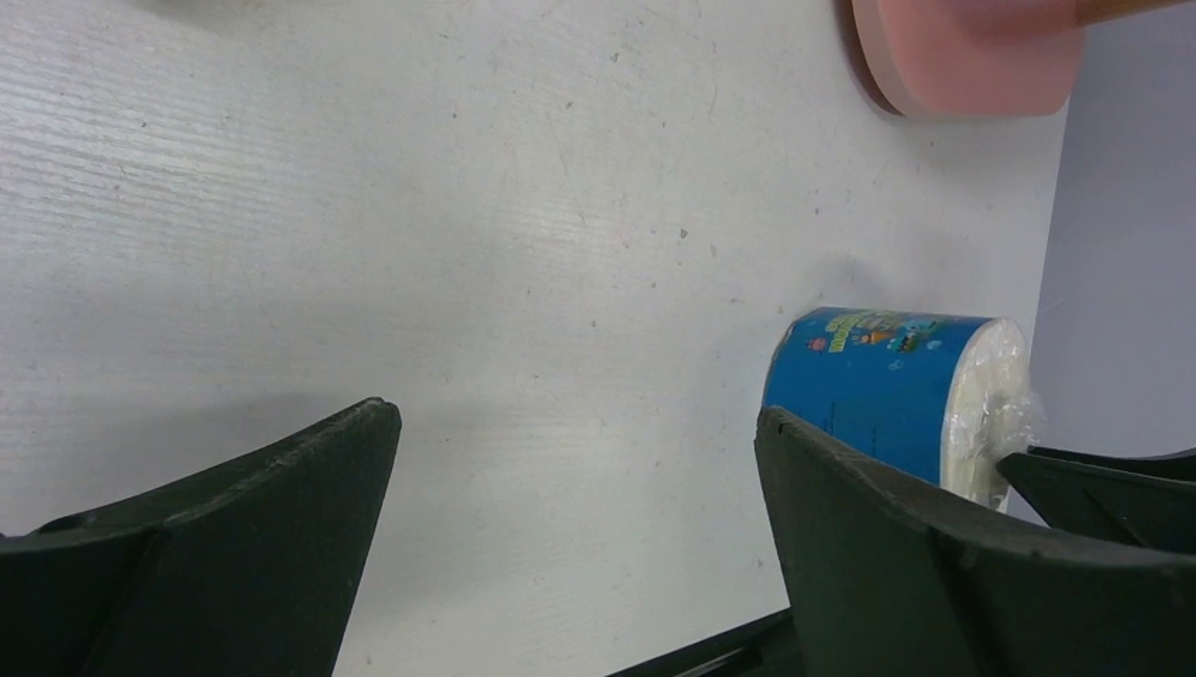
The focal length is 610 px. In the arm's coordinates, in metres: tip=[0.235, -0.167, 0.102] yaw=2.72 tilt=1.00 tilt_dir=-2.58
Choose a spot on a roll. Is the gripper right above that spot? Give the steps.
Roll: at (907, 381)
Going straight down, the gripper lands at: (414, 371)
Error right in the image ~ 0.216 m
Error up in the image ~ -0.015 m
Image right, in the arm's axes = (cos(yaw), sin(yaw)) = (cos(2.72), sin(2.72)) = (-0.912, 0.409)
Image up, in the arm's axes = (-sin(yaw), cos(yaw)) = (-0.409, -0.912)
Move = error right * image right + error up * image up = 0.216 * (-0.912, 0.409) + (-0.015) * (-0.409, -0.912) = (-0.191, 0.102) m
New position = tip + move = (0.235, -0.167) + (-0.191, 0.102) = (0.044, -0.065) m
Length of the move = sqrt((-0.191)**2 + 0.102**2) = 0.217 m
Lined up (within 0.02 m)? 0.217 >= 0.02, so no
